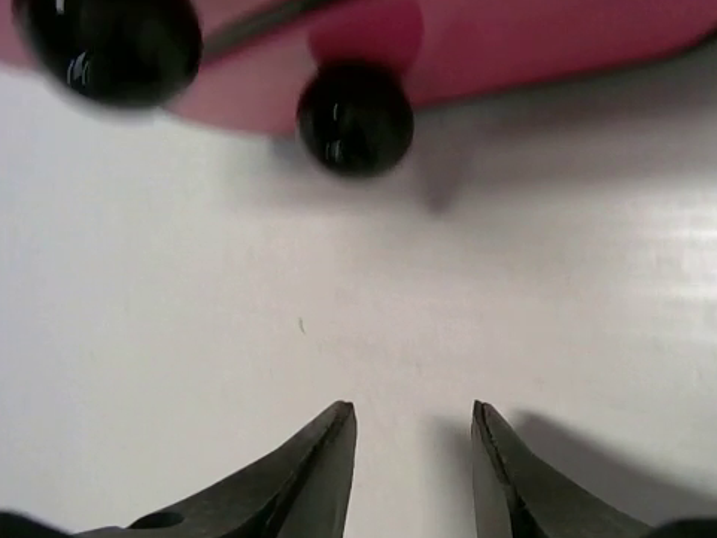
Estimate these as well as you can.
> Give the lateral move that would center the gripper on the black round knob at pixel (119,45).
From here, 4.8 centimeters to the left.
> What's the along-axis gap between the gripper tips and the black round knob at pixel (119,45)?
The black round knob at pixel (119,45): 2.1 centimeters.
